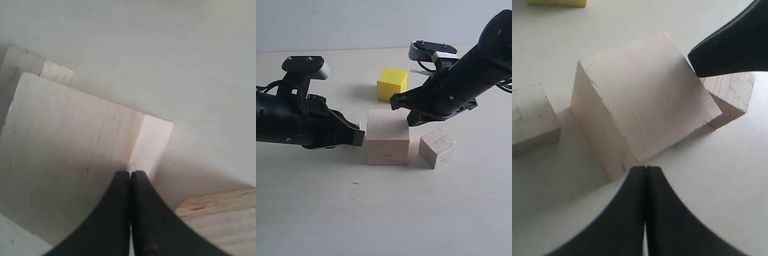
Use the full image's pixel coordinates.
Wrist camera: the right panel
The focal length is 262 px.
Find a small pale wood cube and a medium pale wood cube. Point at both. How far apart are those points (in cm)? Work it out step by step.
Small pale wood cube: at (523, 119), depth ≈ 18.8 cm
Medium pale wood cube: at (732, 96), depth ≈ 24.8 cm
Offset across the image ≈ 16.9 cm
Depth offset = 24.8 − 18.8 = 6.0 cm
Total distance = √(offset across the image² + depth offset²) = √(16.9² + 6.0²) = 17.9 cm
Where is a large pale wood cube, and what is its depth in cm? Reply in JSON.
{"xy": [638, 99], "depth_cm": 17.7}
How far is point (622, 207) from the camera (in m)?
0.082
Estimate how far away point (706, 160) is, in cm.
26.9
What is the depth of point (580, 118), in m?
0.227
